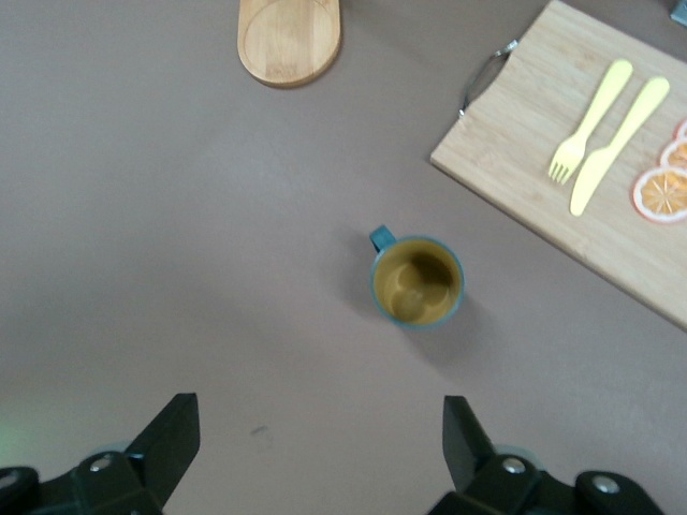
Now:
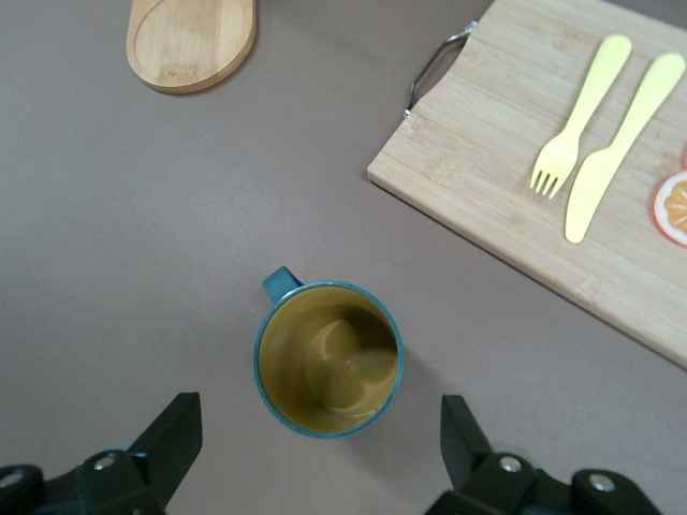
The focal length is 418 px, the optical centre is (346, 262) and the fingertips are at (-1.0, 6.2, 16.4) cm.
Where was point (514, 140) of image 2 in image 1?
[540, 138]
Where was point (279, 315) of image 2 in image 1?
[382, 259]
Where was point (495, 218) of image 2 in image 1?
[521, 195]
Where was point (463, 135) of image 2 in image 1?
[502, 133]
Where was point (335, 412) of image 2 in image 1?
[405, 323]
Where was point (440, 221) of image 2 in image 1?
[482, 196]
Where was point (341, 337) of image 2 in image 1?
[409, 275]
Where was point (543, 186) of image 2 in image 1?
[558, 174]
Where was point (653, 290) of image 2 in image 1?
[626, 249]
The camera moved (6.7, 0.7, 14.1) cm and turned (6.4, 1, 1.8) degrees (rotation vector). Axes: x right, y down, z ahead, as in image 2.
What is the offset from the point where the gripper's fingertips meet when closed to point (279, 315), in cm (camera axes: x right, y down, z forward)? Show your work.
Match in image 1: (382, 259)
Lens distortion: small
Corrected for the turn = (382, 259) rotated by (-6.4, -1, -1.8) degrees = (375, 305)
Parallax in x = 375 - 279 = 96 px
Pixels from centre = 375 - 346 = 29 px
Depth = (focal length * move right - pixels from centre * move ahead) / parallax = (418 * 6.7 - 29 * 14.1) / 96 = (2800.6 - 408.9) / 96 = 2391.7 / 96 = 24.9 cm
Right of the camera = (x - centre x) * depth / focal length = (279 - 346) * 24.9 / 418 = -4.0 cm
Down from the camera = (y - centre y) * depth / focal length = (315 - 262) * 24.9 / 418 = 3.2 cm
Offset = (right, down, depth) - fingertips = (-4.0, 3.2, 24.9) - (-1.0, 6.2, 16.4) = (-3.0, -3.0, 8.5) cm
Is that point where the fingertips would close? no
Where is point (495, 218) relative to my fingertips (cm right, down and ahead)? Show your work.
Match in image 1: (521, 195)
Lens distortion: small, but there's too little parallax to triangulate reliably
Depth ≈ 31.1 cm
Right of the camera = (x - centre x) * depth / focal length = (495 - 346) * 31.1 / 418 = 11.1 cm
Down from the camera = (y - centre y) * depth / focal length = (218 - 262) * 31.1 / 418 = -3.3 cm
Offset = (right, down, depth) - fingertips = (11.1, -3.3, 31.1) - (-1.0, 6.2, 16.4) = (12.1, -9.5, 14.7) cm
Is that point where the fingertips would close? no
